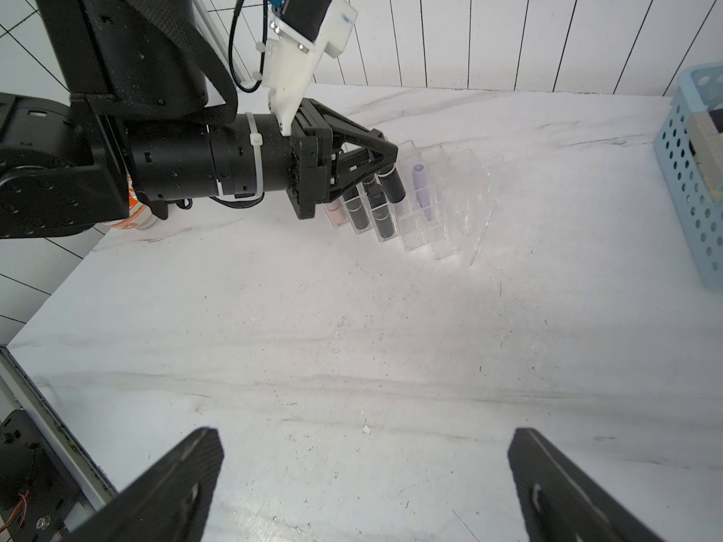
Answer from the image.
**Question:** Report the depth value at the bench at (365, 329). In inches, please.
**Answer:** 14.2 in

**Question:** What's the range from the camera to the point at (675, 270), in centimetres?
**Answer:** 30.2 cm

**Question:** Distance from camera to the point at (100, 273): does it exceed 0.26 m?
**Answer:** Yep

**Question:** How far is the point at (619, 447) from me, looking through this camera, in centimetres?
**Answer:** 25.0 cm

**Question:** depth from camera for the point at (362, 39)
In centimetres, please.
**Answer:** 62.0 cm

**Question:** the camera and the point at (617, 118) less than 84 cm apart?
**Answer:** Yep

